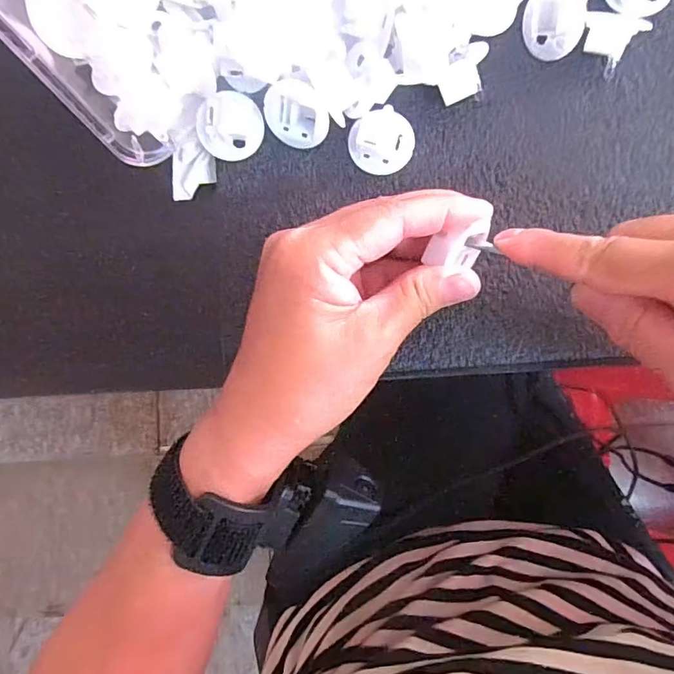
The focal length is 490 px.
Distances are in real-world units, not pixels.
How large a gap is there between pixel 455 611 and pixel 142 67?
1.082 feet

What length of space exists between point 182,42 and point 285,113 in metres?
0.057

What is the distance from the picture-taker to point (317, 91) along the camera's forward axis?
241 millimetres

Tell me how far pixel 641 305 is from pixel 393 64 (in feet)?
0.532

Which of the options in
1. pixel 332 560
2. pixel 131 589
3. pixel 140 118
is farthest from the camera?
pixel 332 560

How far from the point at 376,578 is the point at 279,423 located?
20.0 centimetres

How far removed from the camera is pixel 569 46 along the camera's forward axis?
24.2 cm

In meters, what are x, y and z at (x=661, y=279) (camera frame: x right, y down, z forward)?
(0.105, -0.019, 0.160)

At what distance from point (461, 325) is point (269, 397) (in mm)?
104

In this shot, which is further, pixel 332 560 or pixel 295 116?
pixel 332 560

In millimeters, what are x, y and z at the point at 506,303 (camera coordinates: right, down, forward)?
(82, -16, 241)

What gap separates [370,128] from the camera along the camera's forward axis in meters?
0.248

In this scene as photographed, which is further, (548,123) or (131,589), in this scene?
(548,123)

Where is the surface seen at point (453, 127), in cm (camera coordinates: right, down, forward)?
(6.0, -10.7, 25.3)

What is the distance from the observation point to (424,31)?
0.798 ft

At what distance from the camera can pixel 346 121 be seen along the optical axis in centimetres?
24.7

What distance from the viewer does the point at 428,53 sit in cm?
24.4

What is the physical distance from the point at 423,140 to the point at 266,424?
0.165m

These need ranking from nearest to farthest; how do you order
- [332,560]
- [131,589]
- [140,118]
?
1. [131,589]
2. [140,118]
3. [332,560]

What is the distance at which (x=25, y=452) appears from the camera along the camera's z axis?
104.1cm

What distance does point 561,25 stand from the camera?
9.47 inches

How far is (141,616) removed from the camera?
215 millimetres
